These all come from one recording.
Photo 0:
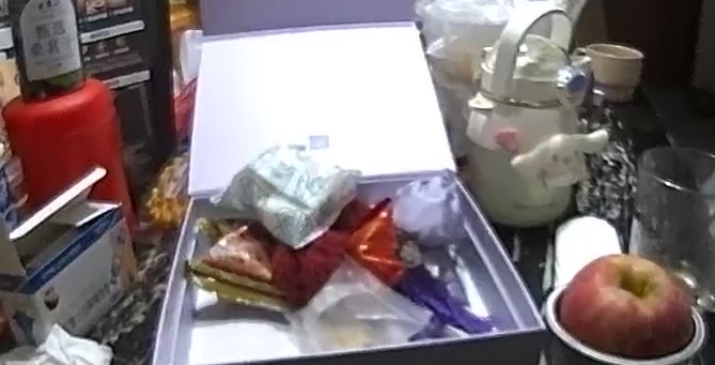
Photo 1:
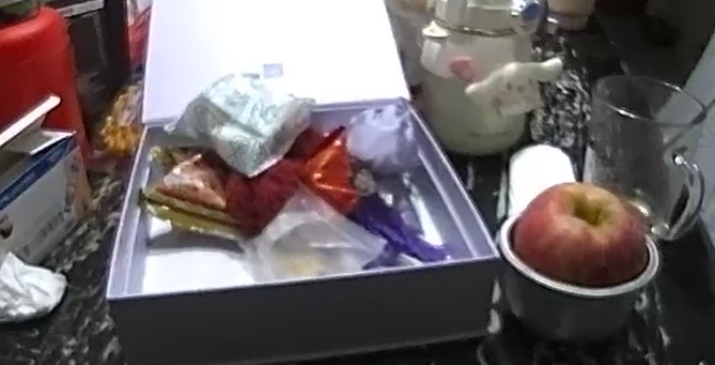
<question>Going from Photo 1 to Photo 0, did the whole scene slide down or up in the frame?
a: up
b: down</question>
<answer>b</answer>
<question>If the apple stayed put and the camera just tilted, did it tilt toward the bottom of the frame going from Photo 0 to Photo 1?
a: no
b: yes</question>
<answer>b</answer>
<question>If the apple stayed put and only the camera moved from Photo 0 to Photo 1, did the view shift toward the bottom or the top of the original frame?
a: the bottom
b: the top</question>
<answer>a</answer>
